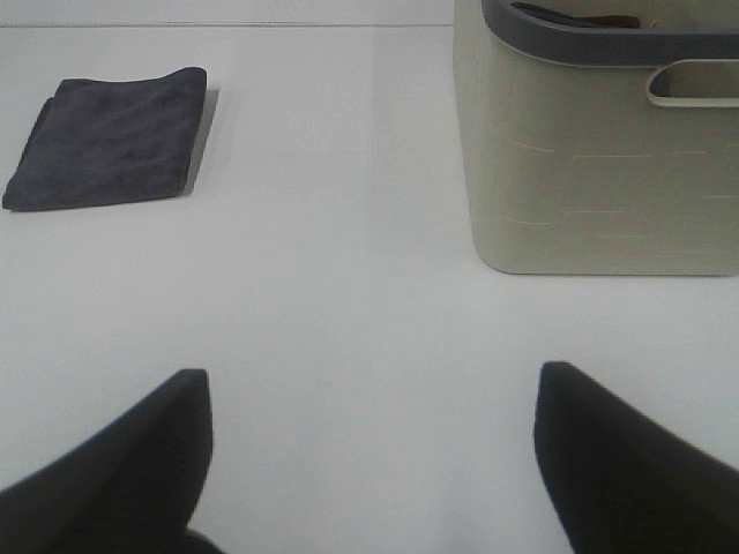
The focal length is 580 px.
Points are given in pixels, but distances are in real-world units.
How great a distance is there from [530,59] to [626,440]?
266mm

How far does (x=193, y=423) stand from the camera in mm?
106

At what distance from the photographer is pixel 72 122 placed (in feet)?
1.81

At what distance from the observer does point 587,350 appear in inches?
16.00

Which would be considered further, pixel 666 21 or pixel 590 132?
pixel 666 21

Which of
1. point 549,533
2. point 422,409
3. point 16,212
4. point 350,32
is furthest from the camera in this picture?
point 350,32

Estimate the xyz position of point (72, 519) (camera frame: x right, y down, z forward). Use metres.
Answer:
(-0.034, 0.030, 0.067)

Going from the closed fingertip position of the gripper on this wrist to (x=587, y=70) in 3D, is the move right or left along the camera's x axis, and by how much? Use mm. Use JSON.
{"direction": "right", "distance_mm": 114}

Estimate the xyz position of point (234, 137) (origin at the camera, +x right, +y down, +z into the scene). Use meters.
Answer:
(-0.131, -0.116, 0.563)

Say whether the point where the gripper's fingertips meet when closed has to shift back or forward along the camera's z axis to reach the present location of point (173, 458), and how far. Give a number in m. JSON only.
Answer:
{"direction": "back", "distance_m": 0.023}

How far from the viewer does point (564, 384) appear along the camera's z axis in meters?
0.10

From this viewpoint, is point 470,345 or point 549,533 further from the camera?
point 470,345

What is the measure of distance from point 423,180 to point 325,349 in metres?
0.19

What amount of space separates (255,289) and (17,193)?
23.2 cm

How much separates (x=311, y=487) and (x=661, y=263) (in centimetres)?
29.4

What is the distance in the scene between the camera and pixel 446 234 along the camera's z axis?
477mm

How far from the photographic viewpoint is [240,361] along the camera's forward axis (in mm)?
405

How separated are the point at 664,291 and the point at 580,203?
0.12m

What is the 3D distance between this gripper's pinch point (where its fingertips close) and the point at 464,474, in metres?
0.26

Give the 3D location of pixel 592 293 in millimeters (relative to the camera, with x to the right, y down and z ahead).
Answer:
(168, 28, 437)

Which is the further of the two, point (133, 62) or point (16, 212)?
point (133, 62)

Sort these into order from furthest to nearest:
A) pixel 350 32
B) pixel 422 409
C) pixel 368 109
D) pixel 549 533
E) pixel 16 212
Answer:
1. pixel 350 32
2. pixel 368 109
3. pixel 16 212
4. pixel 422 409
5. pixel 549 533

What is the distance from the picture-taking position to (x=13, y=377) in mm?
400

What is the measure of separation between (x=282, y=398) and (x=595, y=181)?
0.25 m

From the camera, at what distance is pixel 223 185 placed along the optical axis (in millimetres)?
519

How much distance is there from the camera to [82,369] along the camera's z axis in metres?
0.40

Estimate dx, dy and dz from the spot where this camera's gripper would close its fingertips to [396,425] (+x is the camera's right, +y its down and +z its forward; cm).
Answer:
(1.7, 7.8, 25.4)
